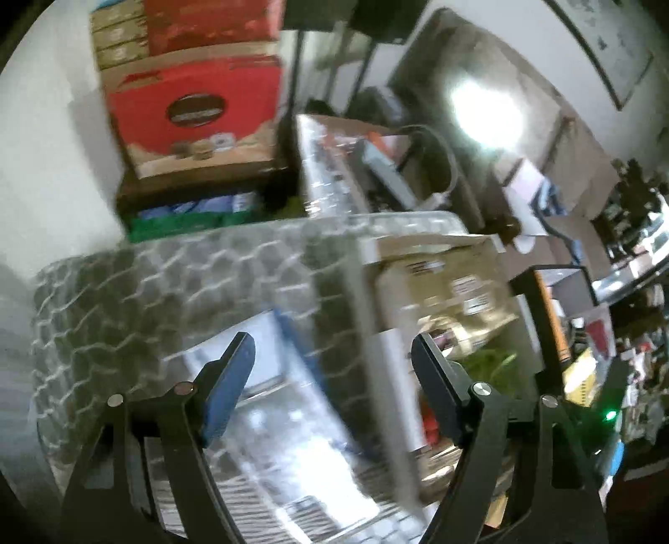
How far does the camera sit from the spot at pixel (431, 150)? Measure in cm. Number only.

62.3

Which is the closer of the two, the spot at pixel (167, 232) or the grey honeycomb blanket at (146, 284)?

grey honeycomb blanket at (146, 284)

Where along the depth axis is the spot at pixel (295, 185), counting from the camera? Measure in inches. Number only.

23.5

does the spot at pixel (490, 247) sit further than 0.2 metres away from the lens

yep

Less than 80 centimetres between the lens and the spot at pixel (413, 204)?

yep

